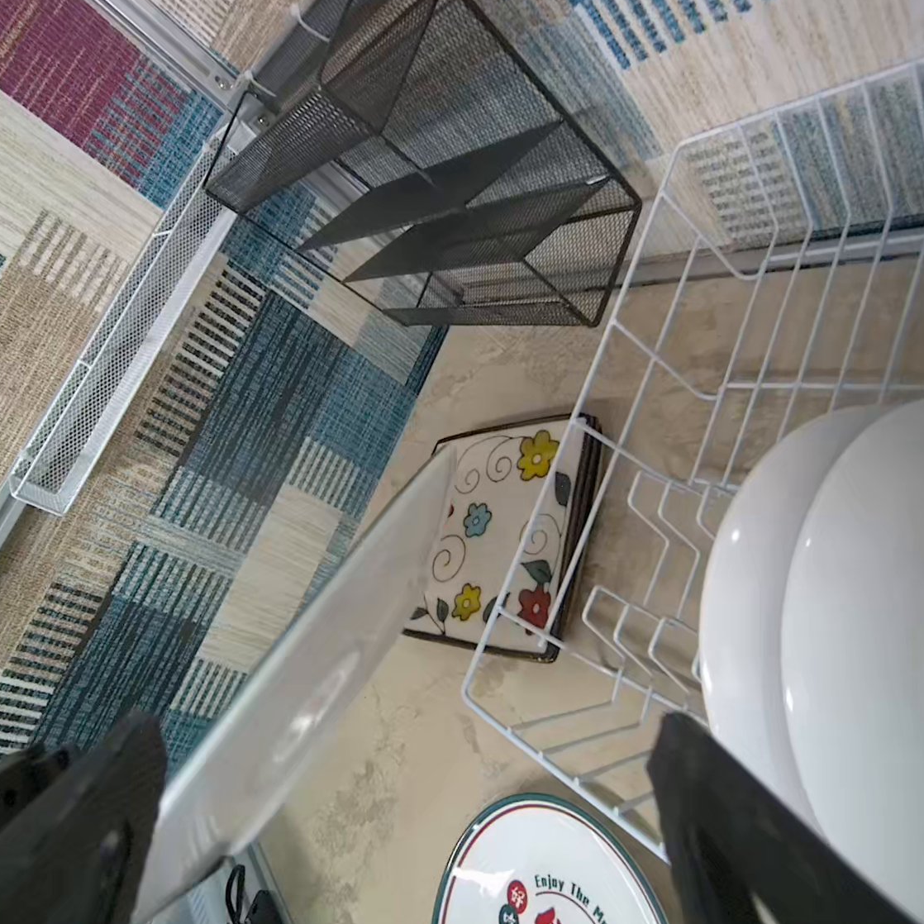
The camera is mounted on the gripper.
The approach depth from the fingertips to the round white plate at (541,874) is about 16.9 cm.
For pointing at the round white plate at (541,874), the required shift in the wrist image is down.
The lateral correction needed for the round white plate at (541,874) is to the right.
